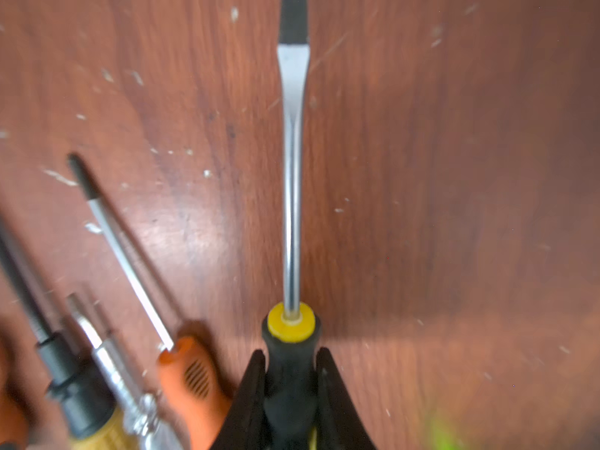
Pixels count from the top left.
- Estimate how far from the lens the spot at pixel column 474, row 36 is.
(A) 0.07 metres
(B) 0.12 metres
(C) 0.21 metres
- A
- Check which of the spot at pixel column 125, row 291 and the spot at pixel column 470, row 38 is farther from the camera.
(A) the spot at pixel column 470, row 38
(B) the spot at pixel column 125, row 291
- B
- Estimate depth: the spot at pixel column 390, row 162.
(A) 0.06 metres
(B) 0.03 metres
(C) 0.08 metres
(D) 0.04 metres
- C
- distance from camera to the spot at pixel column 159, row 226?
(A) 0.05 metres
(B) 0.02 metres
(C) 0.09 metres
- C
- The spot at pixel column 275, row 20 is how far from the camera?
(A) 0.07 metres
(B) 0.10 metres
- A
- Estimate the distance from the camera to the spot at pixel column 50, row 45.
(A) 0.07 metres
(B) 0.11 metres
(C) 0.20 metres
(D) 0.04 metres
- A
